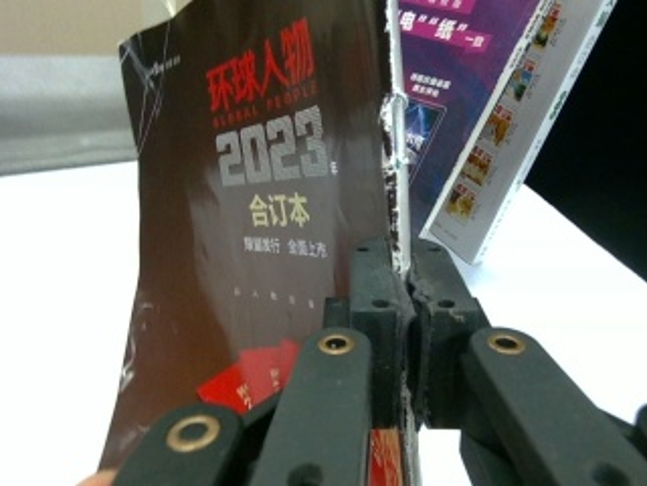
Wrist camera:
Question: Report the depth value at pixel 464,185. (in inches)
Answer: 14.4 in

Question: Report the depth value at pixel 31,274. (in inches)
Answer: 12.4 in

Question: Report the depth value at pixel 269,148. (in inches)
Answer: 6.3 in

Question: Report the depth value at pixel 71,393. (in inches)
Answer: 10.0 in

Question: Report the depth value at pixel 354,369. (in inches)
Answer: 2.5 in

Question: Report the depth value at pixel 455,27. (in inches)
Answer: 10.6 in

